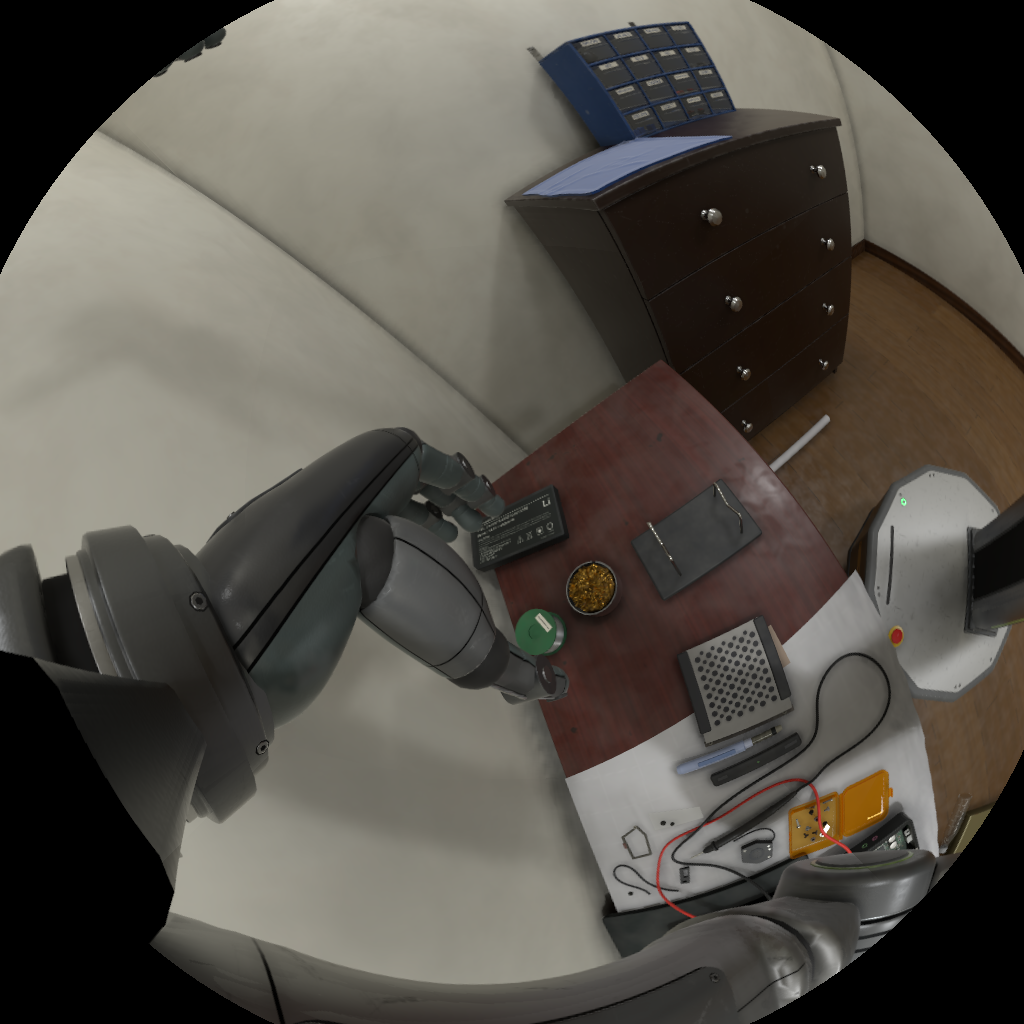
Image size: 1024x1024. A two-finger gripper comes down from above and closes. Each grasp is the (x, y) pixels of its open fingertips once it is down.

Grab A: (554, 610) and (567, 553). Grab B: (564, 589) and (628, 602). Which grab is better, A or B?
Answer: B

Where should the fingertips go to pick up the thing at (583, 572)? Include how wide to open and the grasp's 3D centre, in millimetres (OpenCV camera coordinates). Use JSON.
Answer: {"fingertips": [[579, 621], [612, 559]], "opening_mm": 80, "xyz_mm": [95, 89, 370]}

